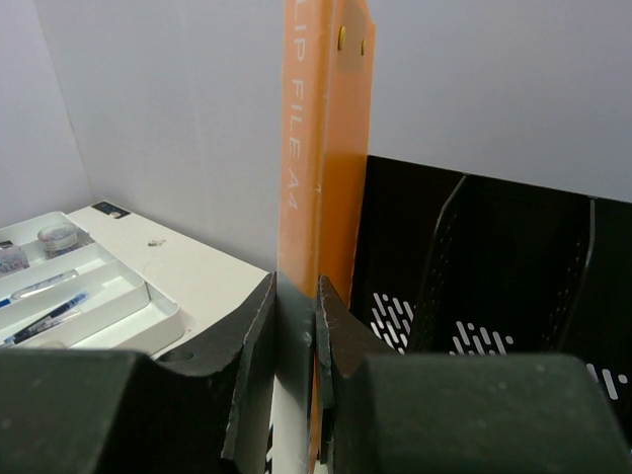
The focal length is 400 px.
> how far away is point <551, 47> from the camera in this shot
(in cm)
33.3 cm.
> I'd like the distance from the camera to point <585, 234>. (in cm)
24.4 cm.
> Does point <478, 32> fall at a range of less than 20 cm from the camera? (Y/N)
N.
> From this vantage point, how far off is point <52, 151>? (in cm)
81.8 cm.
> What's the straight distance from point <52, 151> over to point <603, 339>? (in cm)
96.0 cm.
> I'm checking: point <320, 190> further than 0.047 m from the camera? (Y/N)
Y.
